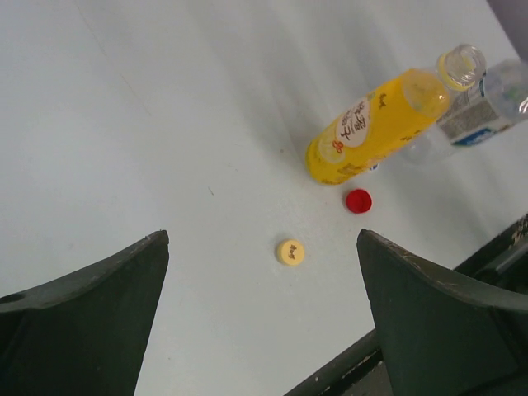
Relative to my gripper, is the red cap at (358, 198) on the left or the right? Answer: Right.
How far in front of the end effector tip, along its axis, is the yellow cap at (290, 251)? Answer: 11.1 cm.
How far away from the fingertips is the white label at (352, 125)? Answer: 20.7 cm.
Could you tell me how far to the left or right the bottle at (393, 115) is from the fingers? Answer: Right 11.1 cm.
